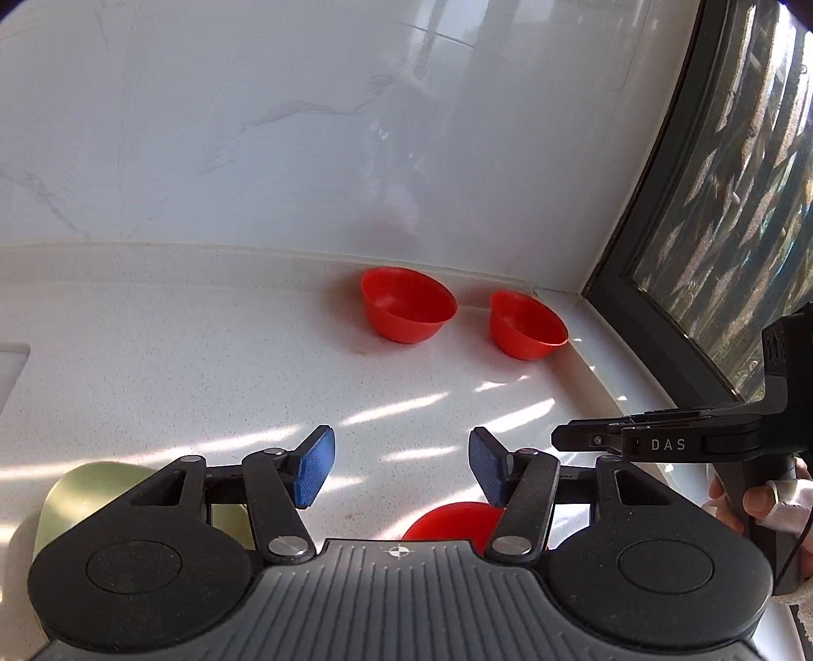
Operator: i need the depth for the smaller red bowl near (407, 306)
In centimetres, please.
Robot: 47.8 cm
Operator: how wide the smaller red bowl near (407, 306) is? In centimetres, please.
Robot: 10.8 cm
